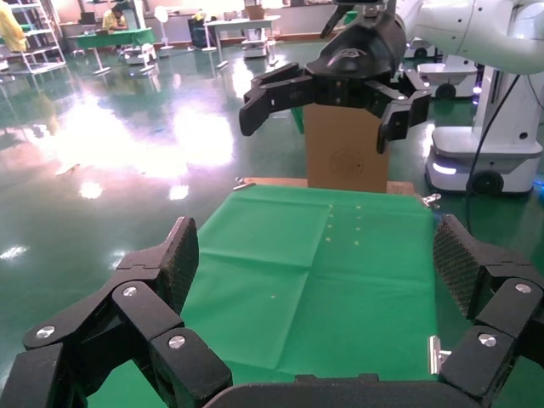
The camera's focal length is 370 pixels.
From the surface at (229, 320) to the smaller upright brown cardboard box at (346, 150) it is 1.13 m.
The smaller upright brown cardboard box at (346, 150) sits 1.64 m from the camera.
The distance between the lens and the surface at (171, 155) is 2.99 m.
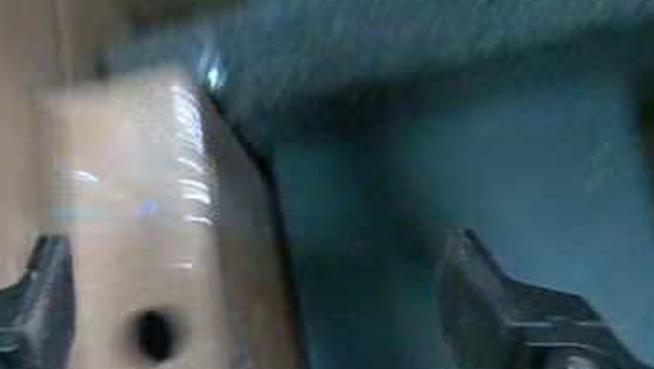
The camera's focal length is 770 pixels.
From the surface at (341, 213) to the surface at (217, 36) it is 0.11 m.
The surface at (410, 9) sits 0.23 m from the camera.
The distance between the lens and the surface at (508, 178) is 0.32 m.
